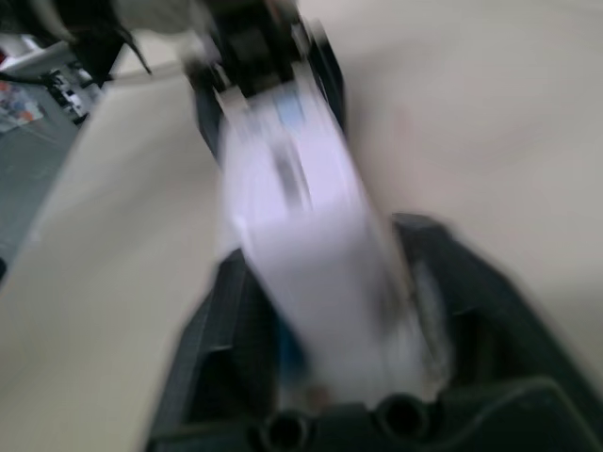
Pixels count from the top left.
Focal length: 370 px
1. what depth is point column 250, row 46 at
about 20.3 cm
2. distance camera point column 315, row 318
about 7.7 cm
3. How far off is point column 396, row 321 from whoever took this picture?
about 8.3 cm
